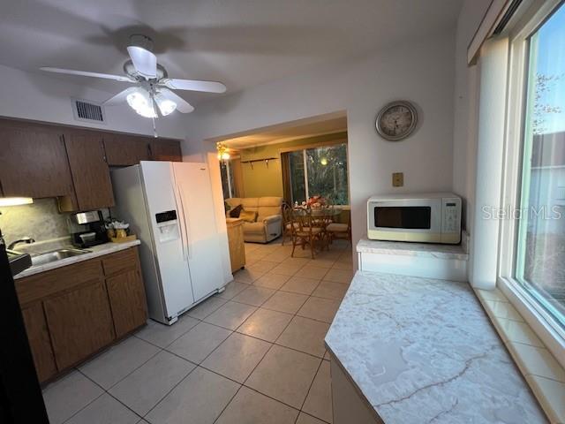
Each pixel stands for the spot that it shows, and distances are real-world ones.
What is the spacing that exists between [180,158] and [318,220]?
98.2 inches

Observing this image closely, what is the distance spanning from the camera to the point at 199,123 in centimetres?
289

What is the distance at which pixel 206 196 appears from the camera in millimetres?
2771

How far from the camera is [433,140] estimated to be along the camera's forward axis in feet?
6.05

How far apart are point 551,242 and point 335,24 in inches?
67.0

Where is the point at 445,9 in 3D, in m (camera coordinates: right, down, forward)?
(1.07, -1.33, 1.50)

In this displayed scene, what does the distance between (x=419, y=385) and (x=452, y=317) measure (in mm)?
464

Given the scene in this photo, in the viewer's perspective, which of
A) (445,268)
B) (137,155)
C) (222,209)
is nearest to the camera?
(445,268)

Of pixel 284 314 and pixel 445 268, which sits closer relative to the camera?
pixel 445 268

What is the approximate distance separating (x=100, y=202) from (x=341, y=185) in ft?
14.4

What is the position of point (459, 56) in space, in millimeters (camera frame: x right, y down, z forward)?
(1222, -1076, 1581)

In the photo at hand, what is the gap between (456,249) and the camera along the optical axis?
1.39 metres

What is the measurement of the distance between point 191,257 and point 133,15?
2.08m

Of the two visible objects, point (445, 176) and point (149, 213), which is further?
point (149, 213)

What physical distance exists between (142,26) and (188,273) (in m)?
2.17

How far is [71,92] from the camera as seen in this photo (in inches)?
81.0

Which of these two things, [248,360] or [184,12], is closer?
[184,12]

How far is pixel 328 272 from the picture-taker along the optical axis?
3291mm

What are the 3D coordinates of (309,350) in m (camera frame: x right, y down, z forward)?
(0.22, 1.12, 1.86)

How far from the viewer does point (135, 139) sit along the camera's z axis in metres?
2.60

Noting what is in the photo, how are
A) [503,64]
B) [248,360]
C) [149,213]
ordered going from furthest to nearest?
[149,213]
[248,360]
[503,64]

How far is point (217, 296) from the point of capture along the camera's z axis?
9.46ft

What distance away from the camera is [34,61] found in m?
1.69
